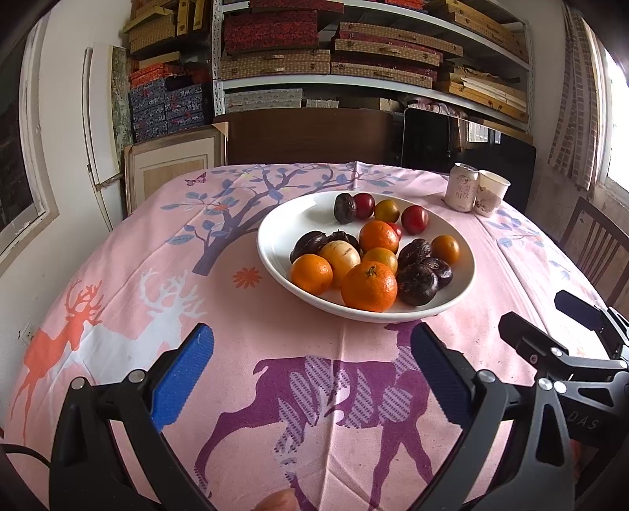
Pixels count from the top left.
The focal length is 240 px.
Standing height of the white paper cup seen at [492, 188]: 83 millimeters.
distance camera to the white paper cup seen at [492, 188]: 357 millimeters.
